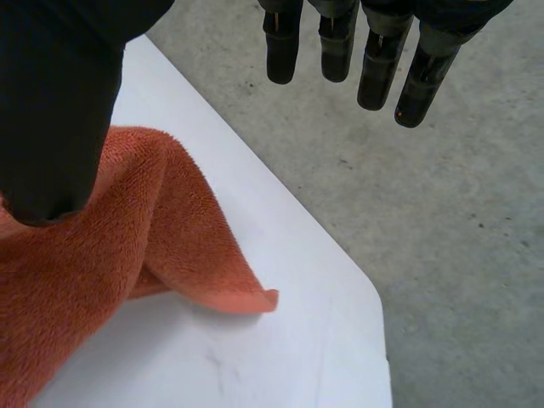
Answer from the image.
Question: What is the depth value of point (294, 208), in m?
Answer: 0.578 m

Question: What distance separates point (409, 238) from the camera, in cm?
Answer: 59.1 cm

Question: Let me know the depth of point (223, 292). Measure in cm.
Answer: 27.2 cm

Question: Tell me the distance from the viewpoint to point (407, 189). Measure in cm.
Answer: 56.3 cm

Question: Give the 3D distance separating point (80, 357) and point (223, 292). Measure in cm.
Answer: 10.8 cm

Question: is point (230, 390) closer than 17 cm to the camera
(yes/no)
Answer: no

